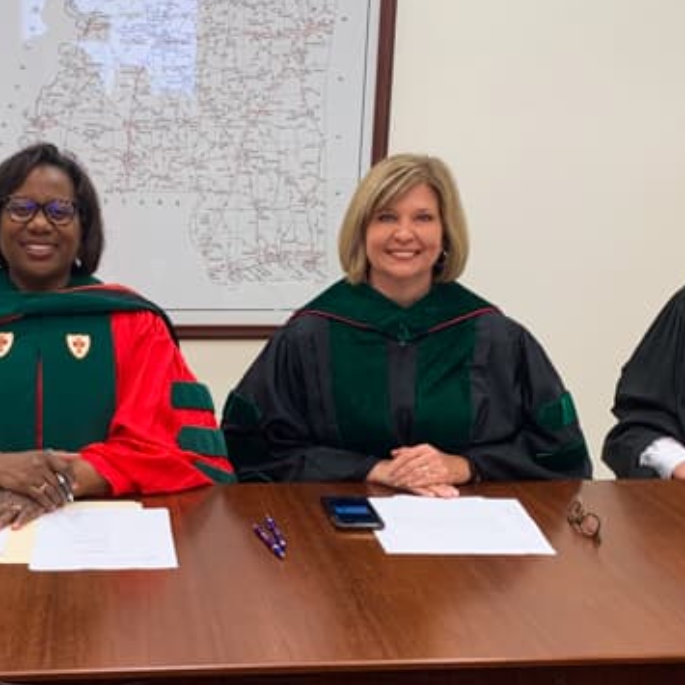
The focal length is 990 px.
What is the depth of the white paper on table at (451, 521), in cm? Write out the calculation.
Edges: (374, 531), (543, 534)
True size across the view: about 30.4 cm
Apparent size = sqrt((543 - 374)^2 + (534 - 531)^2) = 169 px
Distance = focal length * true size / apparent size = 990 * 30.4 / 169 = 178.1 cm
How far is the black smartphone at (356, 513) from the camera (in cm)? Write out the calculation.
Edges: (325, 513), (378, 513)
True size across the view: about 9.7 cm
Apparent size = 378 - 325 = 53 px
Distance = focal length * true size / apparent size = 990 * 9.7 / 53 = 181.2 cm
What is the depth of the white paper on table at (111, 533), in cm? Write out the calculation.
Edges: (31, 538), (173, 538)
True size across the view: about 24.1 cm
Apparent size = 173 - 31 = 142 px
Distance = focal length * true size / apparent size = 990 * 24.1 / 142 = 168.0 cm
